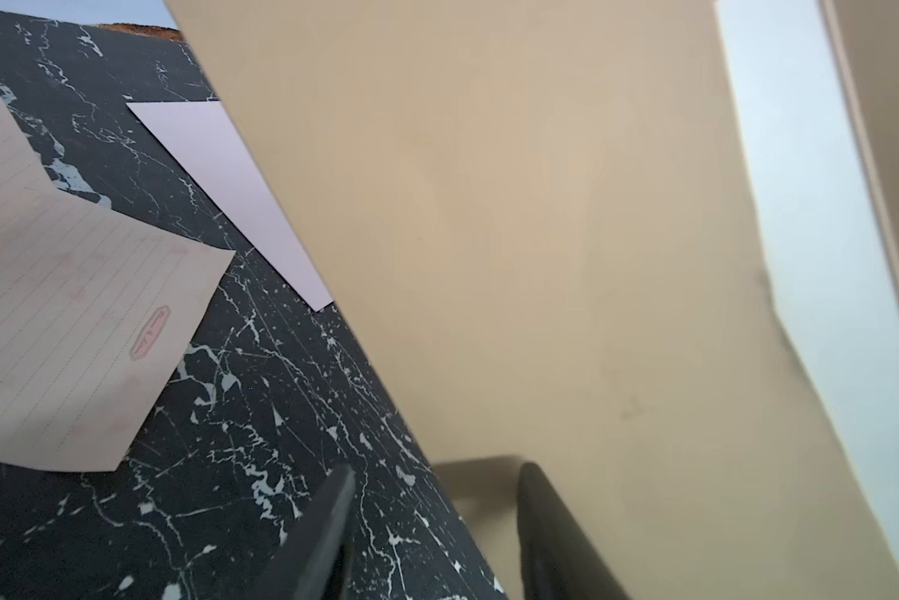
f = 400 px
how far left or right do the fingers have to go to be in line with the peach lined sheet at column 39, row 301
Measure in mm. No need to be exact. Leave out the unit. Use signs: + is right. -> -197
The peach lined sheet: still ahead of the fingertips after they advance 80 mm in the direction they face? Return a boolean. -> True
